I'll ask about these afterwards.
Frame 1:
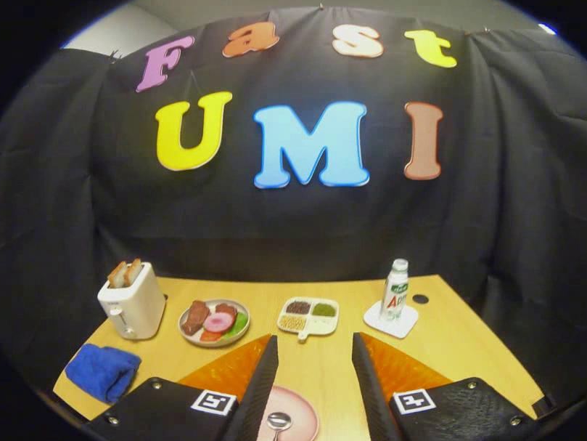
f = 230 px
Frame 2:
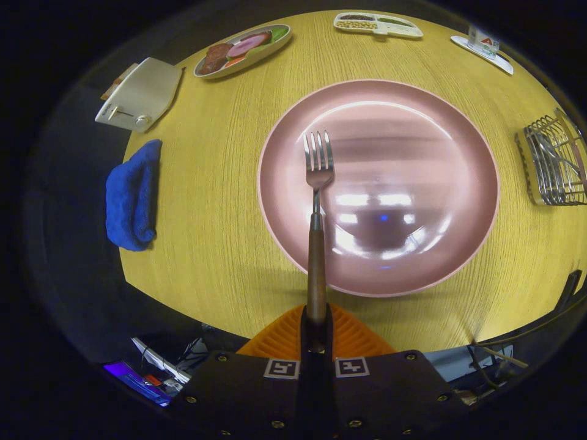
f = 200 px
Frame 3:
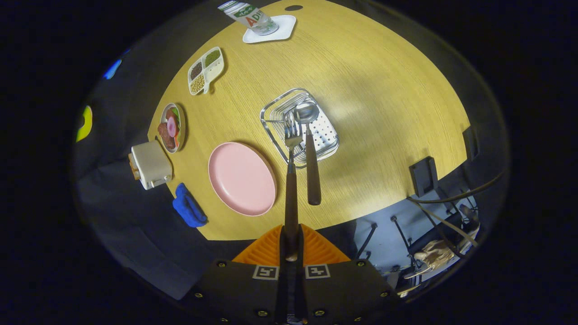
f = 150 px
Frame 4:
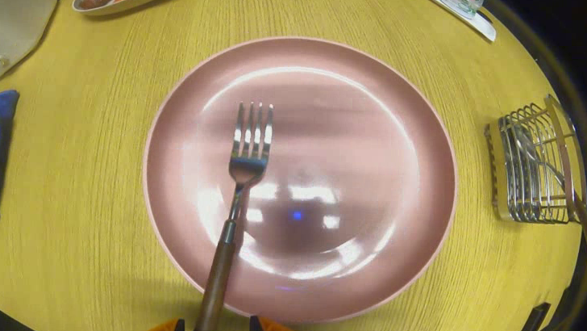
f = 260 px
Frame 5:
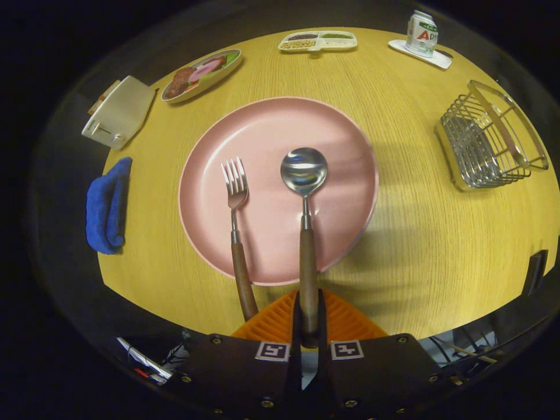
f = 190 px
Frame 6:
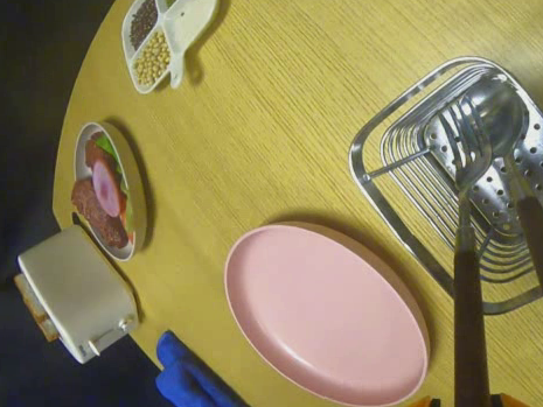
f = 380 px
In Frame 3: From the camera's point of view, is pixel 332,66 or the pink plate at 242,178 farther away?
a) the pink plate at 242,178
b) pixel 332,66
a) the pink plate at 242,178

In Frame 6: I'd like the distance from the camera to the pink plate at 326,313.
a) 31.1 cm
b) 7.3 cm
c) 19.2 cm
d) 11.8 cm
a) 31.1 cm

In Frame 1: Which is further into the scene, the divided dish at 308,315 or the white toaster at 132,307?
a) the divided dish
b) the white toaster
a) the divided dish

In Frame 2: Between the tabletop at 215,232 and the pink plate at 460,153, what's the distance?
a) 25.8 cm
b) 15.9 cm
a) 25.8 cm

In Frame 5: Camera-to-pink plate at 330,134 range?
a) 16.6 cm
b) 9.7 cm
a) 16.6 cm

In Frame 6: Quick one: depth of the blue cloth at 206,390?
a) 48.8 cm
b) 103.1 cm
a) 48.8 cm

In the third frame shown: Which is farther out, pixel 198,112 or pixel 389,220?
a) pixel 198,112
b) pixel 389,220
b) pixel 389,220

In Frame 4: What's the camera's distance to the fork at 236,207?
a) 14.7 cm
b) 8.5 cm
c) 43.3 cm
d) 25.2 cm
a) 14.7 cm

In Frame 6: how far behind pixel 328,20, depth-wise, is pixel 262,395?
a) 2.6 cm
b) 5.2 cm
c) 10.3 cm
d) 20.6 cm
d) 20.6 cm

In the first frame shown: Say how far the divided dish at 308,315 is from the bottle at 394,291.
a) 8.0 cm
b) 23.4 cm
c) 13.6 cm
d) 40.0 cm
b) 23.4 cm

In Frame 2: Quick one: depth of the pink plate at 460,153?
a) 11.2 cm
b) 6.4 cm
a) 11.2 cm

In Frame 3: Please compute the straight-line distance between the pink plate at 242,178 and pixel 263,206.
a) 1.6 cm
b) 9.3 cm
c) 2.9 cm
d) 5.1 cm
b) 9.3 cm

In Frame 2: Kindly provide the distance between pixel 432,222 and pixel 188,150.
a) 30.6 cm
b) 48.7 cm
a) 30.6 cm

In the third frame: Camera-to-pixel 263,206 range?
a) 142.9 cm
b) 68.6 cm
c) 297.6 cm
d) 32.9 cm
d) 32.9 cm

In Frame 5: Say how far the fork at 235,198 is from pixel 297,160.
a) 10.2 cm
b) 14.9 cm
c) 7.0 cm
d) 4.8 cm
c) 7.0 cm

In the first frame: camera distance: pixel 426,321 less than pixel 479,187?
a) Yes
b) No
a) Yes

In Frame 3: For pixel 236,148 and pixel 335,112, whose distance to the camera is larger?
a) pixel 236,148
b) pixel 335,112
a) pixel 236,148

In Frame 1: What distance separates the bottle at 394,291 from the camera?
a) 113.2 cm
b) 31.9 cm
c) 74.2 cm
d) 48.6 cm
d) 48.6 cm

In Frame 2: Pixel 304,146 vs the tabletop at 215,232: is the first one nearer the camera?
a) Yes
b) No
a) Yes

